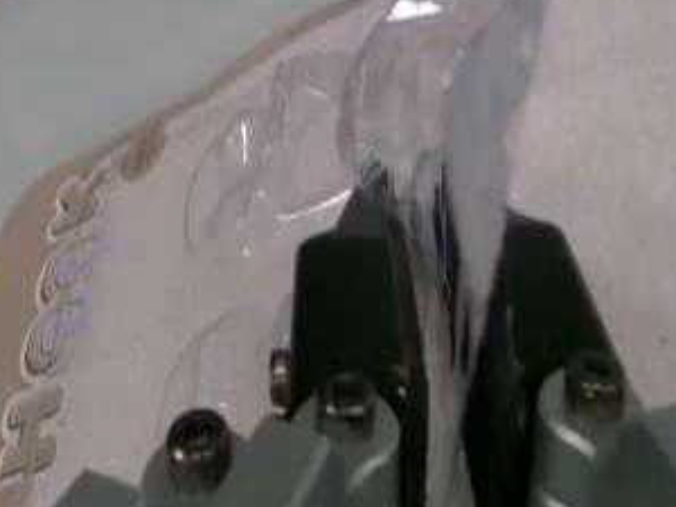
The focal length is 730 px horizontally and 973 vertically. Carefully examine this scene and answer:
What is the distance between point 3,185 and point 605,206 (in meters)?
0.167

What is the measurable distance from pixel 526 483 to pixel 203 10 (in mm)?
144

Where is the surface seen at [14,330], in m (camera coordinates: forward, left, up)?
(0.182, 0.081, -0.014)

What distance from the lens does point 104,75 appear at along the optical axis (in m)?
0.211

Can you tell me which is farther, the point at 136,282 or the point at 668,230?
the point at 136,282

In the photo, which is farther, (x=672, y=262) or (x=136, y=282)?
(x=136, y=282)

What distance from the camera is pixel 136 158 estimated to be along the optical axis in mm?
188

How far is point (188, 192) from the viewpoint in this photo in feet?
0.574

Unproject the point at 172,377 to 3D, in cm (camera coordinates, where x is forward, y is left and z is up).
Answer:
(15.4, 3.5, -1.9)

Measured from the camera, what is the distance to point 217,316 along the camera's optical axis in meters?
0.155

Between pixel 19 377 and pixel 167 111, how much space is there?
6.2 cm

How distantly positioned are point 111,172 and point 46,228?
21 millimetres

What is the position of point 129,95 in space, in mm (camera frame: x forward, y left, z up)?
(202, 59, 34)

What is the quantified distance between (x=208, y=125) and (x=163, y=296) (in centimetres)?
3.6

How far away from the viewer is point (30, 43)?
0.236 metres

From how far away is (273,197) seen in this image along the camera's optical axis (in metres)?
0.160

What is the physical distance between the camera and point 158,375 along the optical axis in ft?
0.513

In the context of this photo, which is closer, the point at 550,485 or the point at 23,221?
the point at 550,485

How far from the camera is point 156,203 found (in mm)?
179

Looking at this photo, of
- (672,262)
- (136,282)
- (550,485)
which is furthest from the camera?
(136,282)

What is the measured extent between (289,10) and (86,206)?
66 mm

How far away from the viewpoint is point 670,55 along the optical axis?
134mm

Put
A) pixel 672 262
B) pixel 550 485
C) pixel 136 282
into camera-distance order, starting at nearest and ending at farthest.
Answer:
pixel 550 485, pixel 672 262, pixel 136 282
